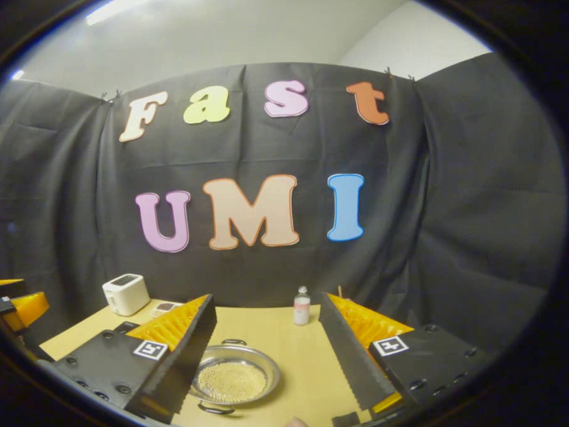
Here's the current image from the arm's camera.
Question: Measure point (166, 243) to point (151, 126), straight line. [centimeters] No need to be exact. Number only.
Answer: 65

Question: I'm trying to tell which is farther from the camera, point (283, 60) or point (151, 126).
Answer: point (283, 60)

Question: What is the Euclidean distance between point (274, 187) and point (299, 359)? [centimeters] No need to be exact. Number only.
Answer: 73

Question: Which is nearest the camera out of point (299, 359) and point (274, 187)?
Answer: point (299, 359)

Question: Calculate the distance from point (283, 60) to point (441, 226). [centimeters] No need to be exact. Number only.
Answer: 129

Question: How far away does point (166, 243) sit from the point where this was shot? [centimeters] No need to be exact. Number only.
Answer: 78

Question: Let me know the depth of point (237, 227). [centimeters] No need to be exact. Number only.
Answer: 82

